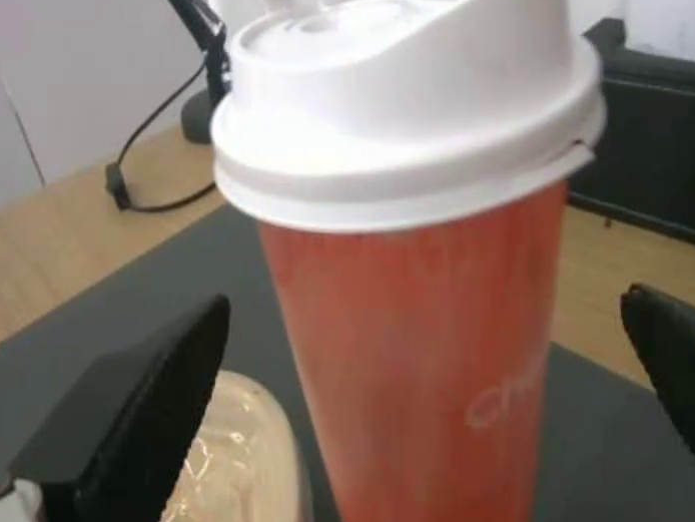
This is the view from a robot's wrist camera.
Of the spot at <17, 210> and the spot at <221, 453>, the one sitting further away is the spot at <17, 210>.
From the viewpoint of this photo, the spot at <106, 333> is 39.9 cm away.
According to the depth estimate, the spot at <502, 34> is 8.1 cm from the camera.
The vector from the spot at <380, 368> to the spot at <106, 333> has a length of 35.5 cm.
